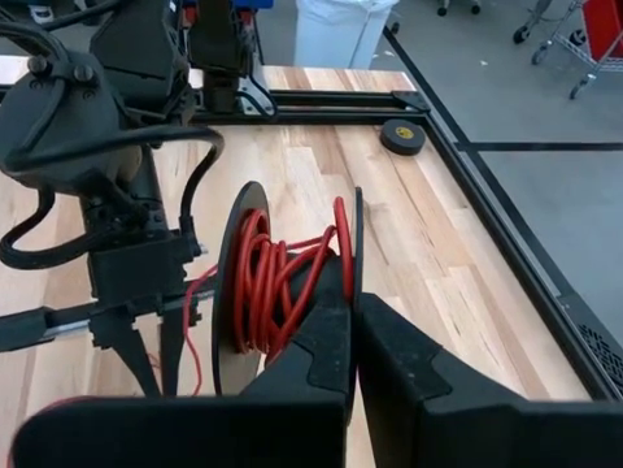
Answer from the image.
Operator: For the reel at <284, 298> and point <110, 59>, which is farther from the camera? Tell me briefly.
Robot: Point <110, 59> is deeper.
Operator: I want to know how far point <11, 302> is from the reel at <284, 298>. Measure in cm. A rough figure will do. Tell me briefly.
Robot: About 44cm apart.
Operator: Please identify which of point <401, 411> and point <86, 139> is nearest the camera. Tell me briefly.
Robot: Point <401, 411> is nearer the lens.
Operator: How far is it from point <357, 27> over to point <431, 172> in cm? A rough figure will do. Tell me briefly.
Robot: Close to 125cm.
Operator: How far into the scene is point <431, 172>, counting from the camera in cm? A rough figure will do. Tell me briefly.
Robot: It's 69cm away.
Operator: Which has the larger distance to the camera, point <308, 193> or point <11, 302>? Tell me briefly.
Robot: point <308, 193>
